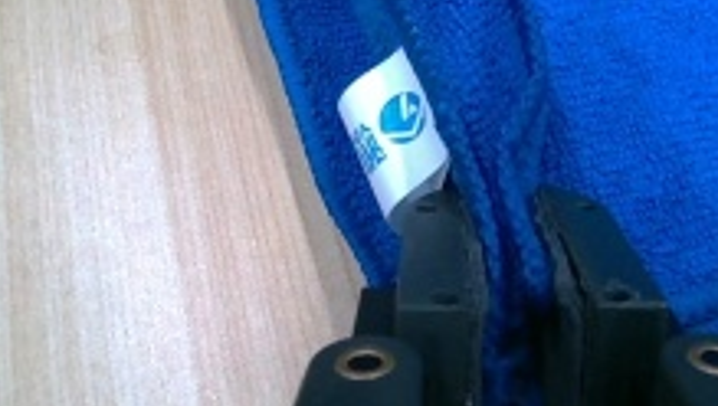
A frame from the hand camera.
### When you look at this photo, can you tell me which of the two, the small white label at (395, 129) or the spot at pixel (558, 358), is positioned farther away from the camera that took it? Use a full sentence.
Between the small white label at (395, 129) and the spot at pixel (558, 358), the one lying at greater depth is the small white label at (395, 129).

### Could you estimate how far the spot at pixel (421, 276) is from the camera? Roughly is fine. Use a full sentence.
The spot at pixel (421, 276) is at a depth of 77 mm.

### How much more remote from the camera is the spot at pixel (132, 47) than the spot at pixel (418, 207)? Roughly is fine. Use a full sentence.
Compared with the spot at pixel (418, 207), the spot at pixel (132, 47) is farther from the lens by 55 mm.

